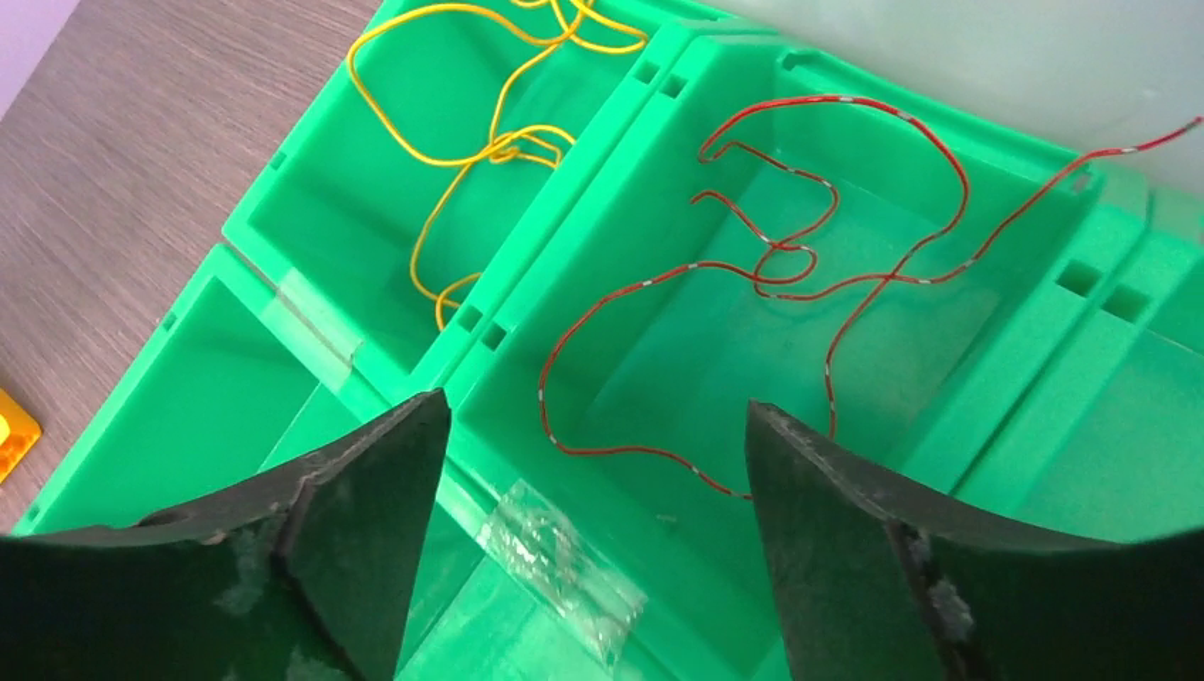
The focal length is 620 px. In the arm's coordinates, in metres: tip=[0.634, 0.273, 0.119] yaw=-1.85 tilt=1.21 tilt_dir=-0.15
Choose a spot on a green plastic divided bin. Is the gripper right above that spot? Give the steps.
Green plastic divided bin: at (692, 346)
Spot straight below the gripper: (673, 455)
Error right in the picture ~ 0.009 m
Error up in the picture ~ 0.041 m
Picture right, in the arm's axes = (cos(yaw), sin(yaw)) = (cos(-1.85), sin(-1.85)) = (-0.276, -0.961)
Picture up, in the arm's axes = (-sin(yaw), cos(yaw)) = (0.961, -0.276)
Move = error right * picture right + error up * picture up = 0.009 * (-0.276, -0.961) + 0.041 * (0.961, -0.276) = (0.037, -0.020) m
Target = tip + move = (0.634, 0.273) + (0.037, -0.020) = (0.671, 0.253) m
Distance to move = sqrt(0.037**2 + (-0.020)**2) = 0.042 m
Lined up (within 0.02 m)? 0.042 >= 0.02, so no
